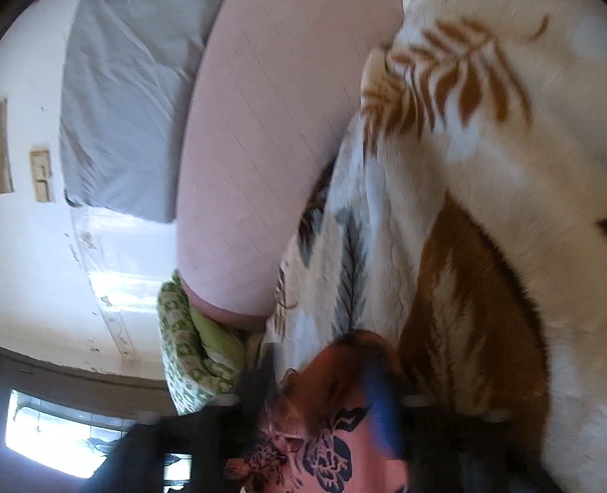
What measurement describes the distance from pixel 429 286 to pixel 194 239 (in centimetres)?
38.5

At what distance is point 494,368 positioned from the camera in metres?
0.081

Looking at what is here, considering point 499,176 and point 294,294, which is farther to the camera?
point 294,294

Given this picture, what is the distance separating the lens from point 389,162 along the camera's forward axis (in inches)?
6.02

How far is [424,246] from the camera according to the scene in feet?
0.424

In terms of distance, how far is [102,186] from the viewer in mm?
443

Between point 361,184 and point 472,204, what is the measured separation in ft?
0.364

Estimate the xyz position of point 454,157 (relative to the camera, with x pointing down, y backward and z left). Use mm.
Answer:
(-48, -114, -75)

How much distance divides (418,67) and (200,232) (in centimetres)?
36.9

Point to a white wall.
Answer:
(23, 256)

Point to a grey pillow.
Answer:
(118, 105)

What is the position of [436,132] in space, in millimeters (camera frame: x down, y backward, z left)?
(-66, -125, -72)

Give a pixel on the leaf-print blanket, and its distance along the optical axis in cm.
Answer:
(528, 191), 7.5 cm

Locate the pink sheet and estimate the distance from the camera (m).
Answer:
[260,148], 0.303 m

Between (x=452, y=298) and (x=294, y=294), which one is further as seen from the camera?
(x=294, y=294)

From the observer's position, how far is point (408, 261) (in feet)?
0.456

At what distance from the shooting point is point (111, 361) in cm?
104.1

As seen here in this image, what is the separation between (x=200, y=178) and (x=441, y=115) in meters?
0.328

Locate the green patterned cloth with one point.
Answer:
(191, 364)

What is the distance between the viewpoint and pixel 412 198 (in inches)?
5.41

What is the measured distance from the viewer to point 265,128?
290 millimetres

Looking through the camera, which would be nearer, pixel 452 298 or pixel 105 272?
pixel 452 298
